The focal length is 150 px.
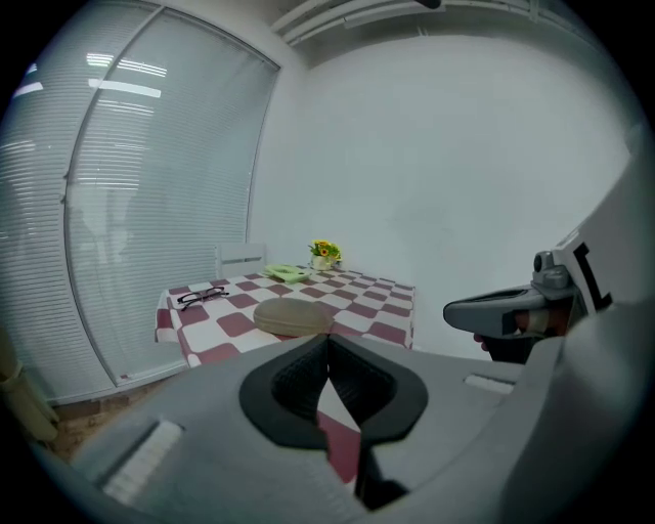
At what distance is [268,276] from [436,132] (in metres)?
1.058

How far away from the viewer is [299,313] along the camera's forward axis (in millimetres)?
277

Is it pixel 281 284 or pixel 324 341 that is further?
pixel 281 284

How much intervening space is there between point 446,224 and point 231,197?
118.3cm

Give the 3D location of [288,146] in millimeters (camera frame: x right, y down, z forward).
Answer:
(-300, -874, 1011)

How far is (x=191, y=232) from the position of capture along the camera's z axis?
680mm

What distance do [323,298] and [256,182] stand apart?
0.929 meters

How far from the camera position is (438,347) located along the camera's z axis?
638 millimetres

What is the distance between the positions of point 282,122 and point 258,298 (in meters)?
1.308

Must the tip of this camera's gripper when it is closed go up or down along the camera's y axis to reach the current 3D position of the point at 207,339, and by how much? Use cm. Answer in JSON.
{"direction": "down", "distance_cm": 8.7}

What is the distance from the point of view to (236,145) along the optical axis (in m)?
0.754

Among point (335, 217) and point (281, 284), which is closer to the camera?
point (281, 284)

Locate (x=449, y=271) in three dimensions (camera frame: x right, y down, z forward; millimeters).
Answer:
(565, 52, 602)

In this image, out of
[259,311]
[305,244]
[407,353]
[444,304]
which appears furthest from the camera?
[305,244]

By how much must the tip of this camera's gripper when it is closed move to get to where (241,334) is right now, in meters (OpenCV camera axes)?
(-0.171, 0.086, 0.143)

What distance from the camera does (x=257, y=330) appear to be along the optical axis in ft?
0.908

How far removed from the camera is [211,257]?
80.0 centimetres

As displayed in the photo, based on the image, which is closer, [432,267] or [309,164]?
[432,267]

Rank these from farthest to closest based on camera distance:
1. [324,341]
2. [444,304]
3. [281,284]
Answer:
[444,304] → [281,284] → [324,341]

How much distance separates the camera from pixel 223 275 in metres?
0.821

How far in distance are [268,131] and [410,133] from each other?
0.939 m

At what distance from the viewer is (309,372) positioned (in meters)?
0.074

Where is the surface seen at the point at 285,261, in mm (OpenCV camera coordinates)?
(-306, 8, 1095)

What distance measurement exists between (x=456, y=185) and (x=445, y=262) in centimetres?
36.3

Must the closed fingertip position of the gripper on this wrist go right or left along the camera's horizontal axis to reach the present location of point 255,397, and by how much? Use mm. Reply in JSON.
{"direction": "left", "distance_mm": 33}

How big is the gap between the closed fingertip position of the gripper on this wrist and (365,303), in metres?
0.378

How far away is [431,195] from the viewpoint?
0.613 meters
